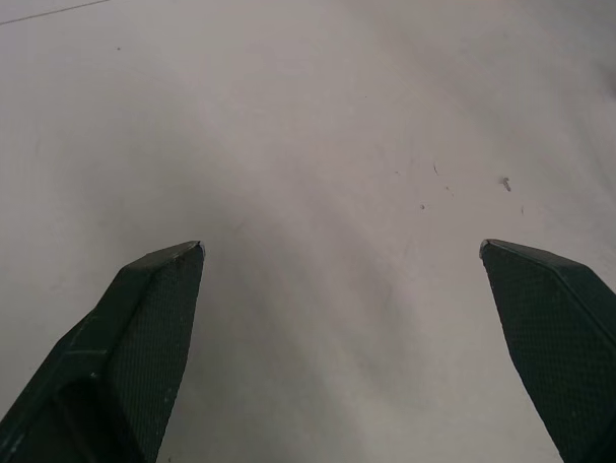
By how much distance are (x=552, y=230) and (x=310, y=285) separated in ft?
0.434

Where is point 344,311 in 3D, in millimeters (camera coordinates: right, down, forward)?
(15, 33, 167)

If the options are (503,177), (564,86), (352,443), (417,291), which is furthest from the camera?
(564,86)

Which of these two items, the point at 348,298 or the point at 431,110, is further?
the point at 431,110

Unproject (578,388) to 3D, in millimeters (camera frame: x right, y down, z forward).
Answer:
(44, 26, 64)

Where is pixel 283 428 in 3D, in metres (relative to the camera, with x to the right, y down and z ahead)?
(-0.009, 0.069, 0.139)

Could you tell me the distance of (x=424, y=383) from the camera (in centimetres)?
15.5

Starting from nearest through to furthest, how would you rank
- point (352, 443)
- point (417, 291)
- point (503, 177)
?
point (352, 443), point (417, 291), point (503, 177)

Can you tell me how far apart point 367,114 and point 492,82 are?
0.096m

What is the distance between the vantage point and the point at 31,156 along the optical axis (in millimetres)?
178

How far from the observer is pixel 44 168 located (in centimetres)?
17.6

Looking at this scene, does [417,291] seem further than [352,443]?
Yes

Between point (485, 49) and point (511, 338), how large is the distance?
0.830ft

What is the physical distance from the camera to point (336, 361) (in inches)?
6.16

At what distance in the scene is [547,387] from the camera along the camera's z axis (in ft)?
0.238

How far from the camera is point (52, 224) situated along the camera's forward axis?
0.537 ft

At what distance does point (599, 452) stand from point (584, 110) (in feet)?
0.865

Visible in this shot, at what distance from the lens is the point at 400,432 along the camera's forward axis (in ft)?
0.478

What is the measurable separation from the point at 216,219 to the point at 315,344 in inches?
2.73

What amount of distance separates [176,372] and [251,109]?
0.542 feet

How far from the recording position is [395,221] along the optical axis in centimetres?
19.3

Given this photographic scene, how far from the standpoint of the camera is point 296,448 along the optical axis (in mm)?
137
